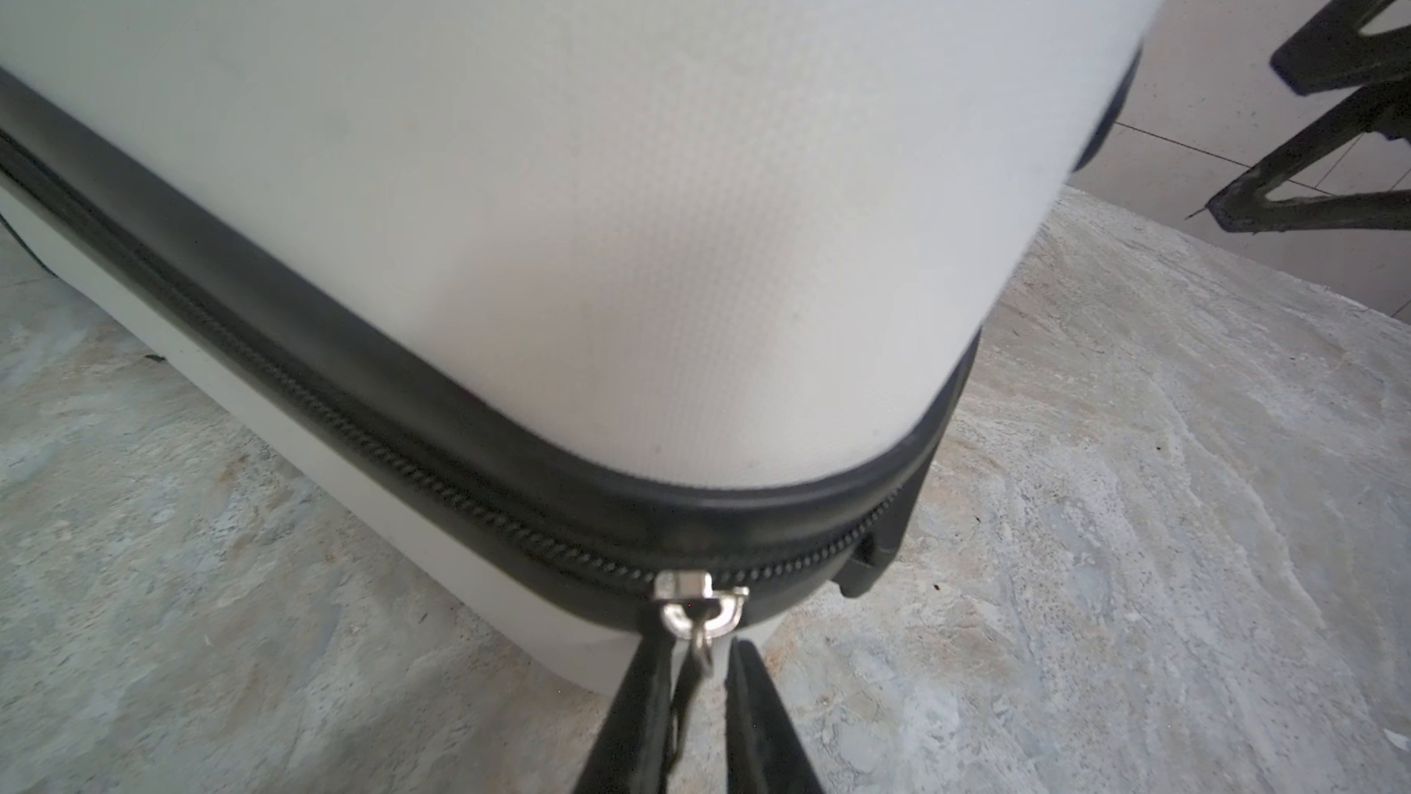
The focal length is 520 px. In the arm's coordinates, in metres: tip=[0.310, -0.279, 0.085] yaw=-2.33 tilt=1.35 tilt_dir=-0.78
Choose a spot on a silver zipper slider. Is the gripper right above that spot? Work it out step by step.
Silver zipper slider: pixel (693, 592)
Spot straight below the gripper: (691, 657)
Gap right in the image ≈ -0.001 m
Gap up in the image ≈ 0.003 m
Image right, in the arm's axes = (cos(yaw), sin(yaw)) = (cos(-2.33), sin(-2.33)) = (-0.688, -0.725)
Image up, in the arm's axes = (-sin(yaw), cos(yaw)) = (0.725, -0.688)
Move = gap right × image right + gap up × image up = -0.001 × (-0.688, -0.725) + 0.003 × (0.725, -0.688) = (0.003, -0.001) m
Target = tip + move = (0.310, -0.279) + (0.003, -0.001) = (0.313, -0.280) m
Length of the move = √(0.003² + (-0.001)²) = 0.003 m
Lined up (within 0.02 m)? 0.003 < 0.02, so yes
